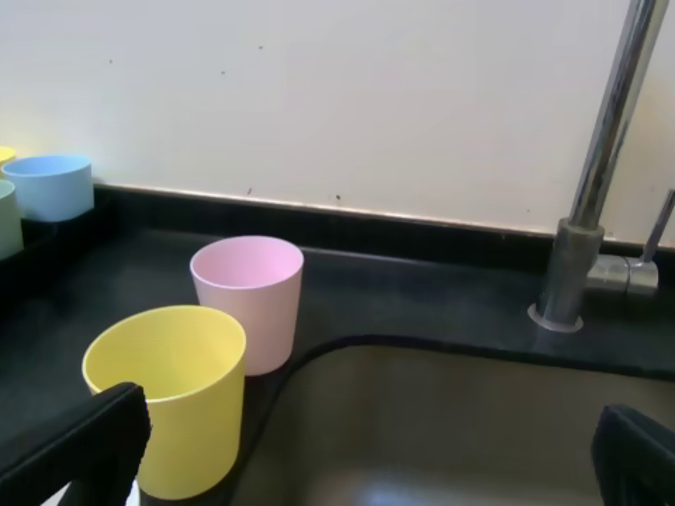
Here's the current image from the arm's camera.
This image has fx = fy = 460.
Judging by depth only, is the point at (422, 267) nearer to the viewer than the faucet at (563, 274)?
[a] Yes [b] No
b
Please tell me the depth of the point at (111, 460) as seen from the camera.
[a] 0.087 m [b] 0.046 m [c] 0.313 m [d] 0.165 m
a
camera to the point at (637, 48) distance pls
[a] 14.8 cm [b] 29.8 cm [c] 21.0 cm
b
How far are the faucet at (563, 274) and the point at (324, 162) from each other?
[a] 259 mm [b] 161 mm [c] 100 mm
a
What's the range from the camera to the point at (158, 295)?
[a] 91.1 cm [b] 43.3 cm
b
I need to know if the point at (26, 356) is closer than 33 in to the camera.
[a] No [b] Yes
b
